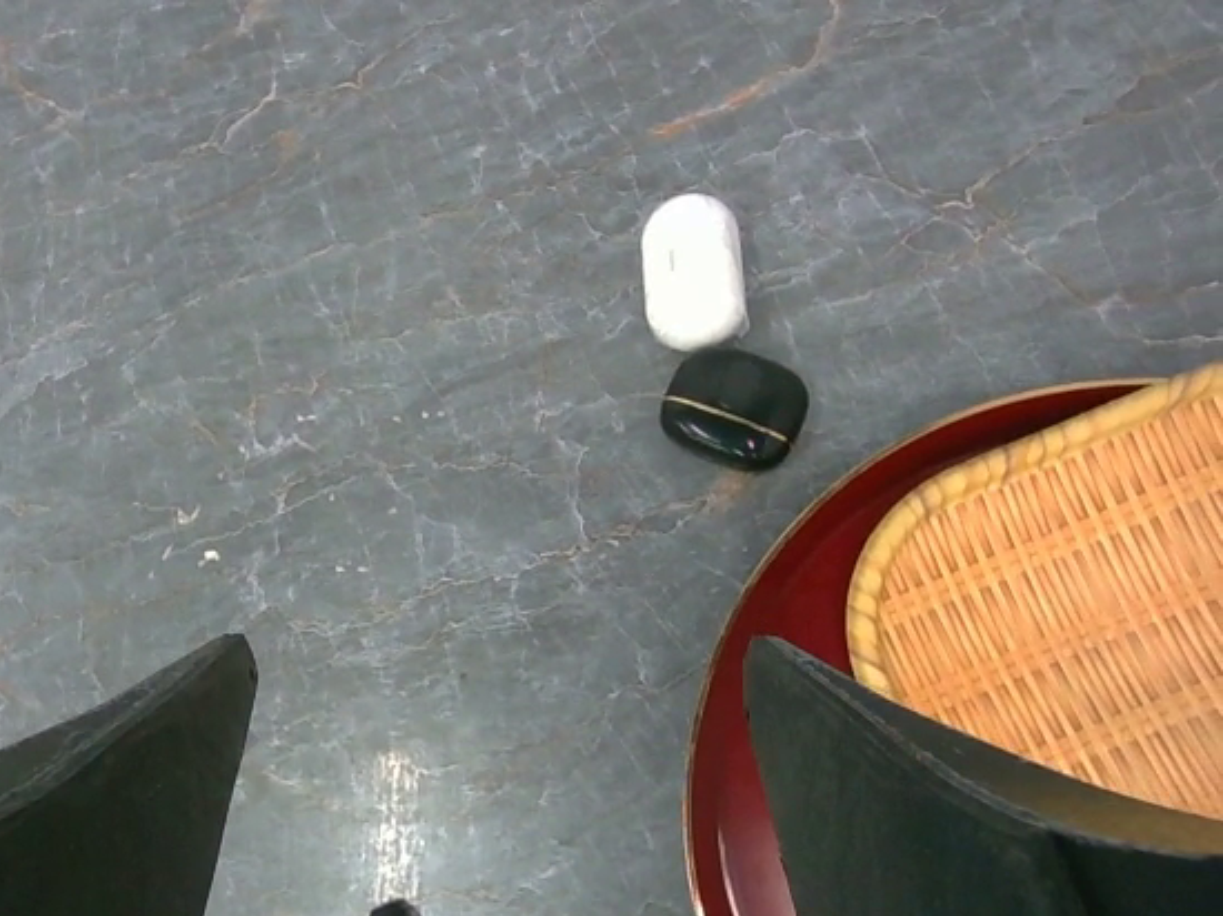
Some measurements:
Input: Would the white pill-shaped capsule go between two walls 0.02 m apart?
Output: no
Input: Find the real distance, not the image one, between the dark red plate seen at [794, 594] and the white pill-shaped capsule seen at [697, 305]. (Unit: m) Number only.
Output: 0.119
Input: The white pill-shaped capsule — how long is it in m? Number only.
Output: 0.065
